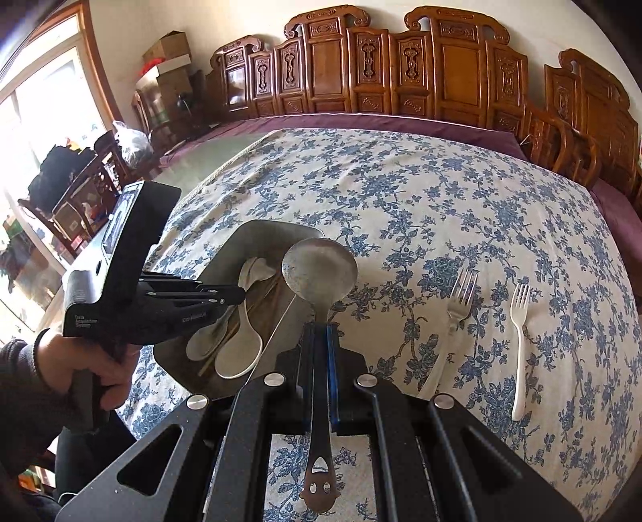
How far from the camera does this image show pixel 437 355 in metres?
0.211

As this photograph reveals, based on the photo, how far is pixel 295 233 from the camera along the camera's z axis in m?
0.292

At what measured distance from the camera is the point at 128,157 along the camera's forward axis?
1270 mm

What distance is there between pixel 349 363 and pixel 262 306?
0.203 meters

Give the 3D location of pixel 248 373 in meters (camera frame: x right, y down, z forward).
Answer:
(-0.071, 0.103, 0.226)

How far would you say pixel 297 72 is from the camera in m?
1.100

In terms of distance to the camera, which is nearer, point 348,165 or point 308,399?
point 308,399

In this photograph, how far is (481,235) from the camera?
0.968ft

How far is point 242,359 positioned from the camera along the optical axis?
0.771ft

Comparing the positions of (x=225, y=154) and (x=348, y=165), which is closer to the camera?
(x=348, y=165)

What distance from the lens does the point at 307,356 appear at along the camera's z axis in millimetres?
96

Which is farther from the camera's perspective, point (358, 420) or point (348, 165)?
point (348, 165)

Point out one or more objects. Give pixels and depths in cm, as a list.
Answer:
- metal fork (460, 298): 24.2 cm
- large round metal ladle spoon (319, 270): 13.7 cm
- white plastic fork (519, 333): 19.5 cm

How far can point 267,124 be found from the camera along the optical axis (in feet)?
3.949

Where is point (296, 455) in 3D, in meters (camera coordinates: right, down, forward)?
(-0.020, 0.162, 0.173)

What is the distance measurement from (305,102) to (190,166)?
896 mm

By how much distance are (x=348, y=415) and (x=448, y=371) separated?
0.179 metres

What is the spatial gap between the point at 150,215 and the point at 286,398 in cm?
13.0
